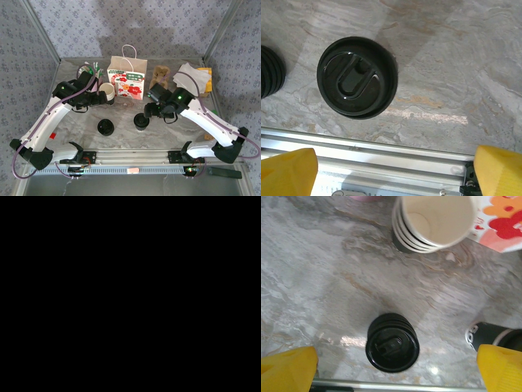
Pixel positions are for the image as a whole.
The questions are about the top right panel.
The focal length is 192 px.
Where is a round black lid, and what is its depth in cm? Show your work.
Position in the image: (357, 77)
Endpoints: (357, 37), (357, 119)
Span in pixels = 119 - 37 = 82 px
Real span: about 8.6 cm
Distance = focal length * real span / span in pixels = 192 * 8.6 / 82 = 20.1 cm
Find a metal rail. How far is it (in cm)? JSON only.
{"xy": [383, 147], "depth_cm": 33.8}
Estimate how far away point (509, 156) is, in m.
0.078
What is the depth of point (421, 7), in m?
0.281
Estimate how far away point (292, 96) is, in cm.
34.7
